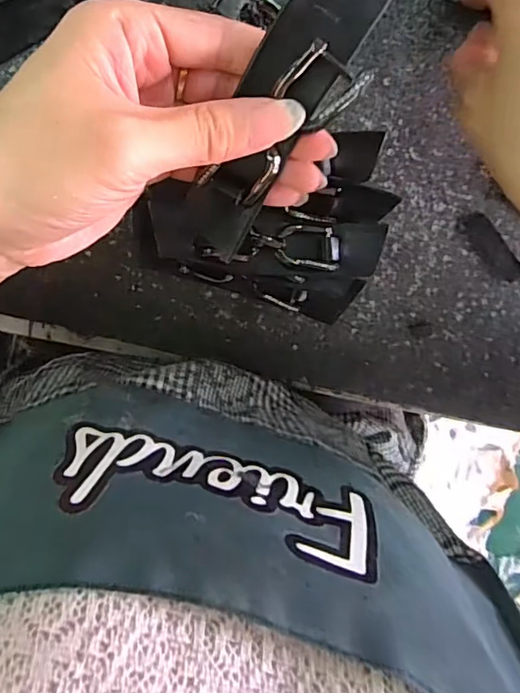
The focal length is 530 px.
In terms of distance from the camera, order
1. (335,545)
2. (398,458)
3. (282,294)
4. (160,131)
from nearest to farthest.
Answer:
(160,131) < (335,545) < (282,294) < (398,458)

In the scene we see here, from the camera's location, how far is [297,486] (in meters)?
0.227

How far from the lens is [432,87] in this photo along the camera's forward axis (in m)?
0.257

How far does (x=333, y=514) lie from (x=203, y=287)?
0.412ft

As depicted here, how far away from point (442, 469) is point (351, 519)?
108.1cm

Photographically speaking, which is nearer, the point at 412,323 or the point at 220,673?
the point at 220,673

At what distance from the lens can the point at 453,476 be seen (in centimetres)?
125.7

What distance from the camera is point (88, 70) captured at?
0.140 meters

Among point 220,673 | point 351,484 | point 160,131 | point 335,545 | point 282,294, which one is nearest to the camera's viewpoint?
point 160,131

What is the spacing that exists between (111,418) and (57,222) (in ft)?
0.303

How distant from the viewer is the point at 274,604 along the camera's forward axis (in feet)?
0.598

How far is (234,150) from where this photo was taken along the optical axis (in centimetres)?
16.6

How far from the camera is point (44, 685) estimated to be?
154 mm

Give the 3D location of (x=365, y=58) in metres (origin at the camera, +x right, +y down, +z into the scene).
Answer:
(0.052, -0.142, 0.246)

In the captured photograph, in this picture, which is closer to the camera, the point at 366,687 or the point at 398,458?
the point at 366,687

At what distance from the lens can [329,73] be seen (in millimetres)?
165

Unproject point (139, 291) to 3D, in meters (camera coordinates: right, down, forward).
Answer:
(-0.067, -0.032, 0.286)

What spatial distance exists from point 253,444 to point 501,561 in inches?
49.93

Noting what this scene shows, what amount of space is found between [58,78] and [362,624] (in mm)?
184

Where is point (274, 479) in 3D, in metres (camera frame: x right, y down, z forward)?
(0.003, 0.045, 0.225)

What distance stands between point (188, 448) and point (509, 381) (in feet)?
0.665

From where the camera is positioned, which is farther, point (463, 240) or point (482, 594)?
point (463, 240)

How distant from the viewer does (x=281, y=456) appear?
243 mm
